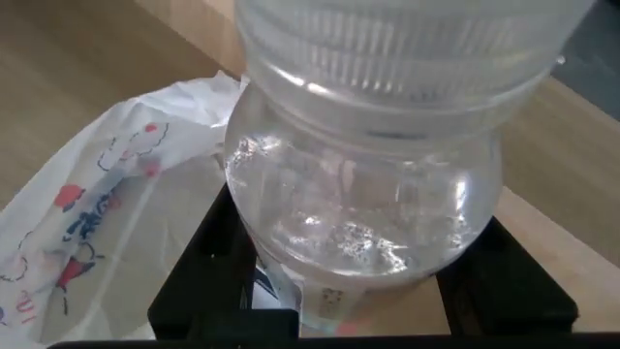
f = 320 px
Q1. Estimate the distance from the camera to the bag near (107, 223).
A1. 381 mm.

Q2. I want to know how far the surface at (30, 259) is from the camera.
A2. 311 mm.

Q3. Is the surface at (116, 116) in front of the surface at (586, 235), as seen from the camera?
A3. No.

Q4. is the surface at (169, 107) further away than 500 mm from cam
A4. No.

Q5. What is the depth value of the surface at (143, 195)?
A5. 407 mm.

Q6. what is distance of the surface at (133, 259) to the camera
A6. 368 mm.

